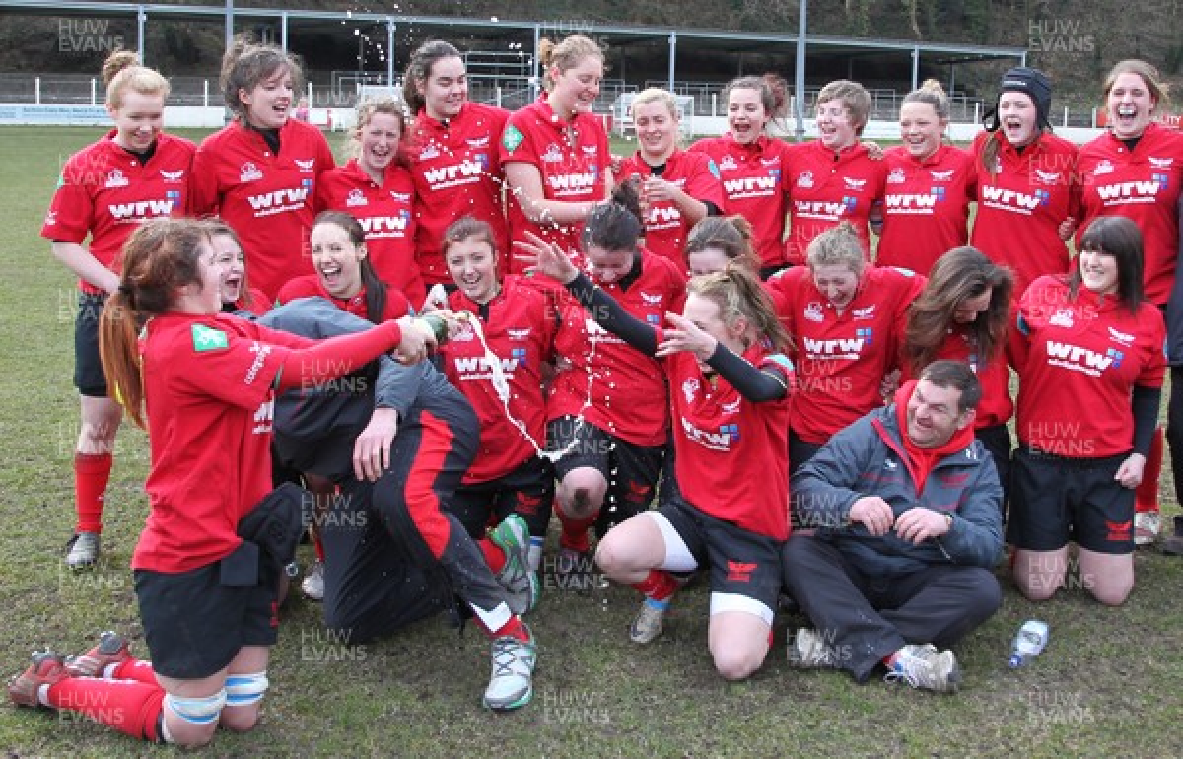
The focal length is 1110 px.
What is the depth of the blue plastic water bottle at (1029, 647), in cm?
393.0
